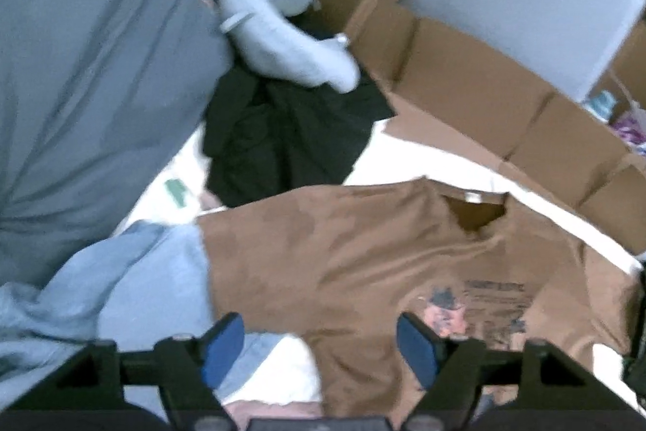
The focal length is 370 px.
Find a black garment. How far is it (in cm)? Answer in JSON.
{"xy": [275, 136], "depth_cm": 51.1}
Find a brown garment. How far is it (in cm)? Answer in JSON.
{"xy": [323, 264], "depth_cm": 50.0}
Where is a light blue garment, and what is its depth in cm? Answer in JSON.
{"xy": [137, 288], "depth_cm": 38.9}
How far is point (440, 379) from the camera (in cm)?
7.5
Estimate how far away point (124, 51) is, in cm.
33.2
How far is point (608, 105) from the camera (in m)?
0.508
